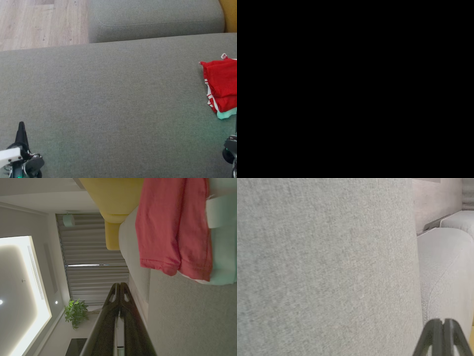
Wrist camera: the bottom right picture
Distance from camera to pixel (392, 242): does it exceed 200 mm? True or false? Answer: True.
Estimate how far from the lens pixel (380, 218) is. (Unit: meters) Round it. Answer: 0.25 m.
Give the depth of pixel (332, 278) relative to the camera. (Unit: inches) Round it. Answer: 7 in.
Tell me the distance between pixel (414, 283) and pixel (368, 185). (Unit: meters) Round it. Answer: 0.16 m.
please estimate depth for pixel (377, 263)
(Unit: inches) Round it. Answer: 9 in.
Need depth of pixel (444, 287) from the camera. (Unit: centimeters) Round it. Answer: 72 cm.
